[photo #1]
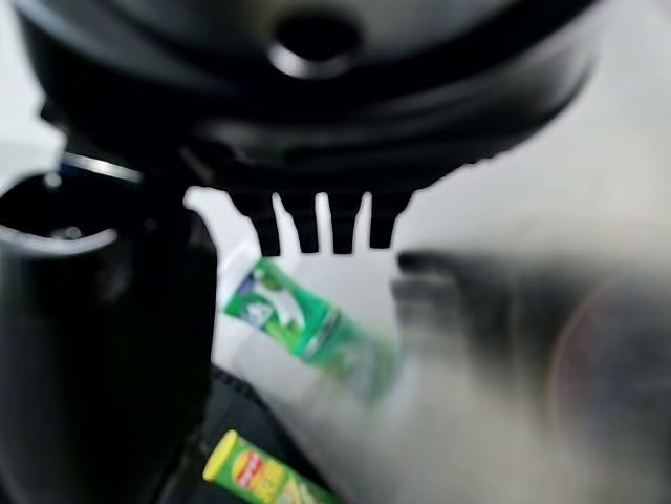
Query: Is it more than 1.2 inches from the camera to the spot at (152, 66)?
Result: Yes.
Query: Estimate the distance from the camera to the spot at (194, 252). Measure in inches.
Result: The depth is 2.7 inches.
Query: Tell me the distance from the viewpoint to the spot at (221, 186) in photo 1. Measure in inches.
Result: The spot at (221, 186) in photo 1 sits about 2.9 inches away.
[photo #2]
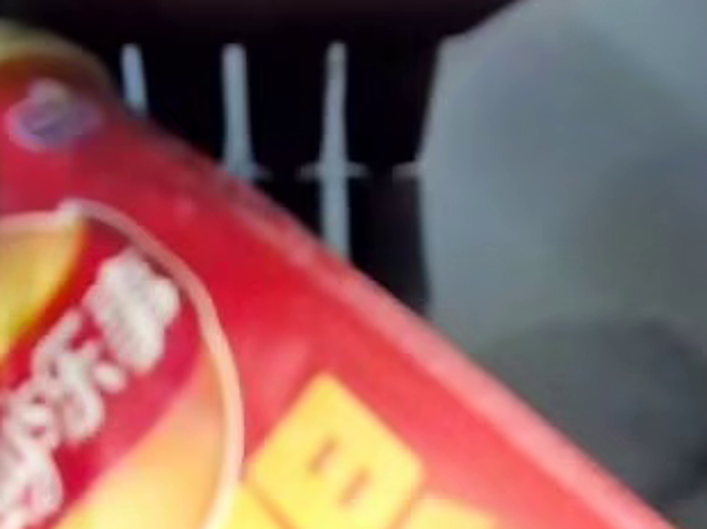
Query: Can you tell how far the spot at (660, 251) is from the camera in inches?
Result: Around 11.1 inches.
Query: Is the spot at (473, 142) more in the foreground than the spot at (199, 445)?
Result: No.
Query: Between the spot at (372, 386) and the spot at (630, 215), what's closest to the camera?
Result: The spot at (372, 386).
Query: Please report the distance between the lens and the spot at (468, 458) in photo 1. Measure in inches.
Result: It's roughly 2.8 inches from the lens.
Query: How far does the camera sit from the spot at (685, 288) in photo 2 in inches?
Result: About 11.1 inches.
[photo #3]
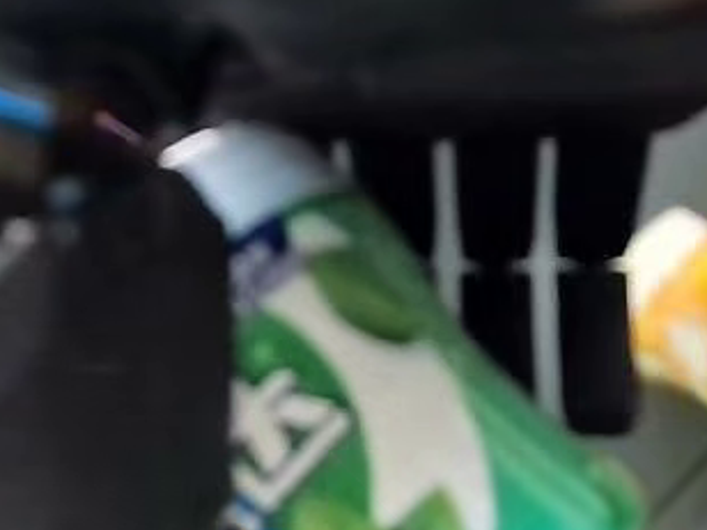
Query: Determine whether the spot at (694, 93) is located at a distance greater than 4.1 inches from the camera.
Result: No.
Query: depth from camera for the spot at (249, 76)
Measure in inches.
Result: It's roughly 2.8 inches from the lens.
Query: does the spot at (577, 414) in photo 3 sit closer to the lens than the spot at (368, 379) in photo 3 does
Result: No.
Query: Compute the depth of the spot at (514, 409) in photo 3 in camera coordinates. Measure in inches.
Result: That's 3.5 inches.
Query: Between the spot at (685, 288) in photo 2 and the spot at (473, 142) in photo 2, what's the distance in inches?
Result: About 3.7 inches apart.
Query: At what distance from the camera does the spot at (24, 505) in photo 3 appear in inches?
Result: The spot at (24, 505) in photo 3 sits about 2.6 inches away.
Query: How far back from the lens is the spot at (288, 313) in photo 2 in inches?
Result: I'd estimate 3.1 inches.
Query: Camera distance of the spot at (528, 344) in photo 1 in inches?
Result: Looks like 2.9 inches.
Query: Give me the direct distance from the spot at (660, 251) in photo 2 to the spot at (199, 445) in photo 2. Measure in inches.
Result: 9.6 inches
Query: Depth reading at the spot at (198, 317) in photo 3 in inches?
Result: Close to 2.9 inches.
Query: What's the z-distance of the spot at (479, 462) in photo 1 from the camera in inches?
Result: It's about 2.8 inches away.
